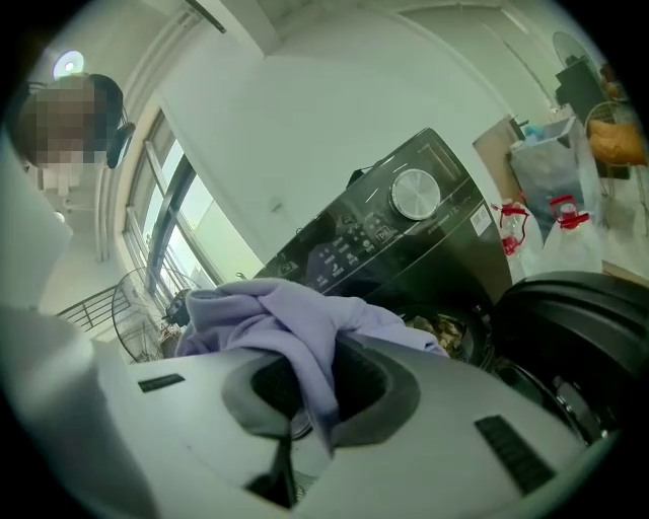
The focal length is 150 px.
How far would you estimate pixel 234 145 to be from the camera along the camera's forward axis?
904 millimetres

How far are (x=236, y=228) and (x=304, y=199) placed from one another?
0.589m

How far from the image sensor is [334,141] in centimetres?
80.0

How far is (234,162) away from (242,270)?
107.6cm

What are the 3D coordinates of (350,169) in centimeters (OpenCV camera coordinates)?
(15.7, -52.1, 83.4)

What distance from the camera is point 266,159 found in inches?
35.54

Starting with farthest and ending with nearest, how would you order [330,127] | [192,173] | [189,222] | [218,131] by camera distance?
[189,222] → [192,173] → [218,131] → [330,127]

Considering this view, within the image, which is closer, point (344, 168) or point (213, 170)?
point (344, 168)

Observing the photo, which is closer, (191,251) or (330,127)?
(330,127)

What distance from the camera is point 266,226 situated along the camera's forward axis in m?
1.036

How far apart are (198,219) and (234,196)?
3.301 ft

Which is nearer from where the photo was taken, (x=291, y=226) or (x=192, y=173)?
(x=291, y=226)

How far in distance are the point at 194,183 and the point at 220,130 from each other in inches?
36.88

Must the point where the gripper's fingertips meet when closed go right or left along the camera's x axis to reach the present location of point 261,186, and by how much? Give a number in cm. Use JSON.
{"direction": "left", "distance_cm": 42.9}

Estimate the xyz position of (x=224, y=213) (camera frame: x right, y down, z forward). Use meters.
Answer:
(-0.788, -0.347, 1.066)

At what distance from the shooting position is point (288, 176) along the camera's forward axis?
35.89 inches

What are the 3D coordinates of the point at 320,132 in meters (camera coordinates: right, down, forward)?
(-0.019, -0.775, 0.795)

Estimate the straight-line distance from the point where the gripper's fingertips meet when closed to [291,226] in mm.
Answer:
954

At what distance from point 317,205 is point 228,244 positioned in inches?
46.34

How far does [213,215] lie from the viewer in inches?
57.63

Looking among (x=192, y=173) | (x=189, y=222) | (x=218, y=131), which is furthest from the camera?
(x=189, y=222)

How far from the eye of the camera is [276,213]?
99.5 cm

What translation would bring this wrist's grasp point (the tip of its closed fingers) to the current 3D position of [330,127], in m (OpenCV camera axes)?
(0.044, -0.855, 0.670)

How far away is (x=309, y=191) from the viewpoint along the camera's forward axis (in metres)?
0.914

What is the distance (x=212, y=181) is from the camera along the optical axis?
1.017 metres

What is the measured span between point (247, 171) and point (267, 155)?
18.6 centimetres
